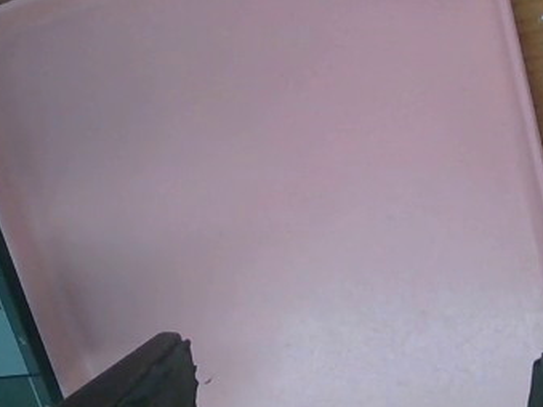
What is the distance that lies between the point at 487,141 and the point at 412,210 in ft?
0.116

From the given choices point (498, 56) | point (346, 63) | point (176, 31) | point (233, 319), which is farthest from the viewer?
point (233, 319)

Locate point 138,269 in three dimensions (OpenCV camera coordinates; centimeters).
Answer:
(-5.4, 2.7, 27.2)

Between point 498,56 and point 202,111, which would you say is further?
point 202,111

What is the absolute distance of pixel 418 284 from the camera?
0.218m

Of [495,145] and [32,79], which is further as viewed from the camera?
[32,79]

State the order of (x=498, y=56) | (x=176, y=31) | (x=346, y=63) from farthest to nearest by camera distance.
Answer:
(x=176, y=31), (x=346, y=63), (x=498, y=56)

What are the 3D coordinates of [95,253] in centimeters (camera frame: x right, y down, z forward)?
(-7.3, 2.1, 27.9)

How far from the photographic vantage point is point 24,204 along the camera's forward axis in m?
0.284

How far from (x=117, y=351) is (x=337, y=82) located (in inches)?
6.29

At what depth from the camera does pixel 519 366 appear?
0.211m

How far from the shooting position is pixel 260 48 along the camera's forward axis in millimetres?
217

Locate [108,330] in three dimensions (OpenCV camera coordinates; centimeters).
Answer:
(-7.0, 5.5, 28.9)

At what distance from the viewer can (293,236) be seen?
0.234 meters

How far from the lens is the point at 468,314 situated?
213mm

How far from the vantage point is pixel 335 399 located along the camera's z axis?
249 mm

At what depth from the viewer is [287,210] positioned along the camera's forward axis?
232 mm

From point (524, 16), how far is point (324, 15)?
0.064 meters

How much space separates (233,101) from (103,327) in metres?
0.124

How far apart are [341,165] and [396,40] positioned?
0.155ft

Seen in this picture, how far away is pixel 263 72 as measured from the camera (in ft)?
0.719

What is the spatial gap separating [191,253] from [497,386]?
12.6cm

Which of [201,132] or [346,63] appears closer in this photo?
[346,63]
